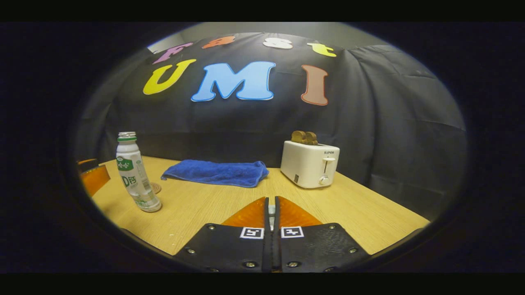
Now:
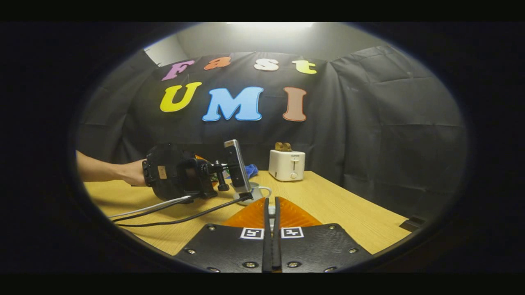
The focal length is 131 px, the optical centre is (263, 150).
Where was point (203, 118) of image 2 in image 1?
[193, 98]
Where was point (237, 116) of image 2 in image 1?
[239, 94]
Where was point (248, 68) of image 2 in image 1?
[255, 45]
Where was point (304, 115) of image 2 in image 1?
[326, 99]
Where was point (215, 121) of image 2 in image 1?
[209, 101]
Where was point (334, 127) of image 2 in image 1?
[361, 117]
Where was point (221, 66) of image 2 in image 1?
[222, 44]
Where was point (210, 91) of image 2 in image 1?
[205, 67]
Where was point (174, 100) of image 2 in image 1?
[159, 81]
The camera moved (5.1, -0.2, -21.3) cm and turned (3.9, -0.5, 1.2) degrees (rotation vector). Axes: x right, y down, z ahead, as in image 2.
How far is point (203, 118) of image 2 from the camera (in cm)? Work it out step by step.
In image 1: (193, 98)
Lens distortion: too large to triangulate
Depth by eye ~ 71.4 cm
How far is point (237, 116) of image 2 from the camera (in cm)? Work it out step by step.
In image 1: (239, 94)
Lens distortion: too large to triangulate
Depth by eye ~ 73.1 cm
